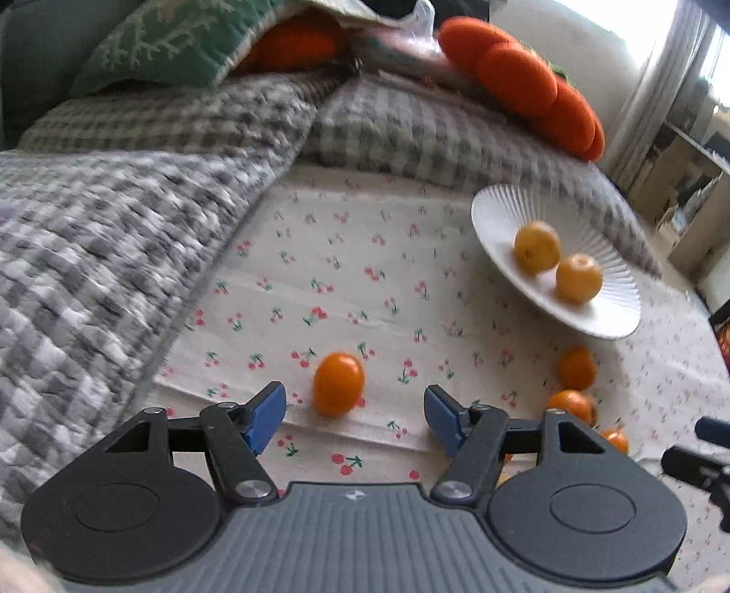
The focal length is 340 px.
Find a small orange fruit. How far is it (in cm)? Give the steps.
Location: (339, 384)
Endpoints: (332, 418), (344, 351)
Span in the image = √((344 - 332)² + (418 - 351)²) = 68 px
Physical span ≈ 4.1 cm
Depth = focal length × physical span / span in the image = 340 × 4.1 / 68 = 20.5 cm
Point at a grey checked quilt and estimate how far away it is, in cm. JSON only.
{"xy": [91, 255], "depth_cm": 17.1}
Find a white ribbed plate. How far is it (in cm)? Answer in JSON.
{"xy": [497, 214], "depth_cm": 32.4}
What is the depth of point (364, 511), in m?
0.05
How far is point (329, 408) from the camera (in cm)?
19.0
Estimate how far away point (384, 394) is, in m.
0.21
